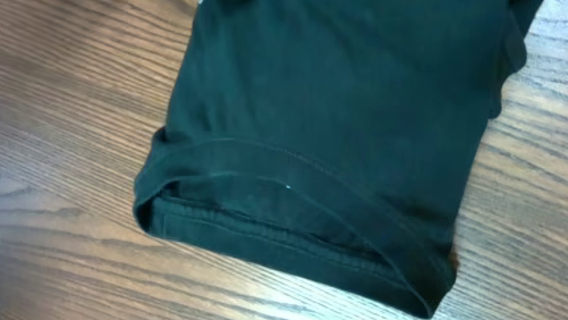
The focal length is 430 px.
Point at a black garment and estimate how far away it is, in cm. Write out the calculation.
Position in the image: (353, 56)
Edge pixels: (187, 49), (478, 138)
Size in pixels = √((478 − 187)² + (138 − 49)²) = 304 px
Actual size ≈ 15.6 cm
Distance = focal length × actual size ÷ size in pixels = 430 × 15.6 ÷ 304 = 22.1 cm
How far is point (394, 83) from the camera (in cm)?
20.2
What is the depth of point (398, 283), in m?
0.217
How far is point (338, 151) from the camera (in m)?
0.214
